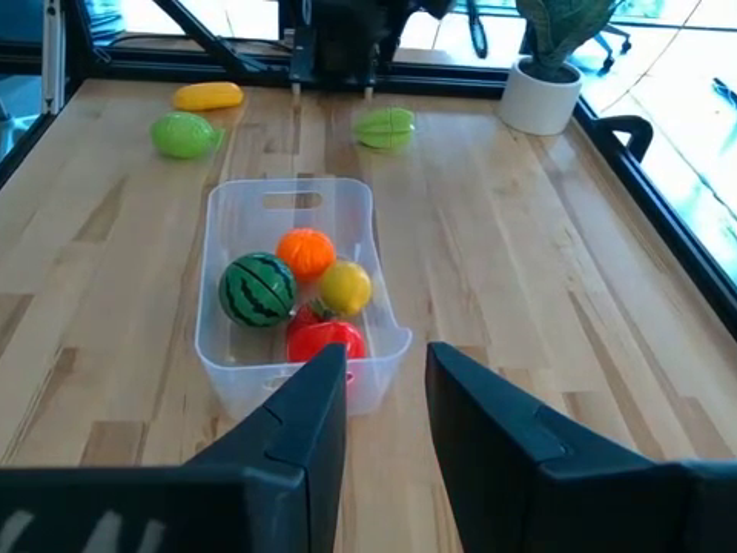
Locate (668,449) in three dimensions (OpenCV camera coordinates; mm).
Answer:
(228, 131, 387)

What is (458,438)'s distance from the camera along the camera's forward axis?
0.276ft

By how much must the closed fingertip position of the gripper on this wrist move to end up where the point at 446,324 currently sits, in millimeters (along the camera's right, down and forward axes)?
(63, 23, 332)

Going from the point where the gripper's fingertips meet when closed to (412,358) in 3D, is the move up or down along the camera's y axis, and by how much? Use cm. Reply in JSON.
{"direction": "down", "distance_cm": 4.8}

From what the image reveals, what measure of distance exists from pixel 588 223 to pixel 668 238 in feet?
0.28

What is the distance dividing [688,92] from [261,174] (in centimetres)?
308.5

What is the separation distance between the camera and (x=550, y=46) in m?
0.66

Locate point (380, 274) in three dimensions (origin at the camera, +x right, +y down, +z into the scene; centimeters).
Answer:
(1.0, -0.2, 45.9)

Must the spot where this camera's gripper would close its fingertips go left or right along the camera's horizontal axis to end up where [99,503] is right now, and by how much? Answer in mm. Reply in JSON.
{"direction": "left", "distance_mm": 24}

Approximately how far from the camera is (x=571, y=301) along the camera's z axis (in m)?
0.48

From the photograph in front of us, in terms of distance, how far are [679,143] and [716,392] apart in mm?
2405

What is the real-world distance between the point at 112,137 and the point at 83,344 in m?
0.31

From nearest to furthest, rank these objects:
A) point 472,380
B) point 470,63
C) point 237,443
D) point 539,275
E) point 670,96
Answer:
point 237,443, point 472,380, point 539,275, point 470,63, point 670,96

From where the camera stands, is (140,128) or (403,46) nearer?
(140,128)

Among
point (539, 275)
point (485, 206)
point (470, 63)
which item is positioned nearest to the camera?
point (539, 275)

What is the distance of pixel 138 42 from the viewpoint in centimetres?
78.0

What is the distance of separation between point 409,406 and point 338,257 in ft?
0.54

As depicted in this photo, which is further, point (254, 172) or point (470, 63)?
point (470, 63)

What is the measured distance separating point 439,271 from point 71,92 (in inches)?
22.27

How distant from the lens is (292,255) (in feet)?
1.42

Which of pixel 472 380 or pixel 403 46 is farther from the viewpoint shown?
pixel 403 46

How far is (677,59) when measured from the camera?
10.462ft

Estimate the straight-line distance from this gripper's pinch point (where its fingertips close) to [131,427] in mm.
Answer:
295

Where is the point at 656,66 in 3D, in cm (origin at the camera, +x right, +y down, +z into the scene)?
(174.6, -127.4, 310.5)

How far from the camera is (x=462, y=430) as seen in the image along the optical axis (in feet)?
0.27

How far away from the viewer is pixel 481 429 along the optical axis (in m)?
0.07

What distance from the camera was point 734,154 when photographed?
2378 millimetres
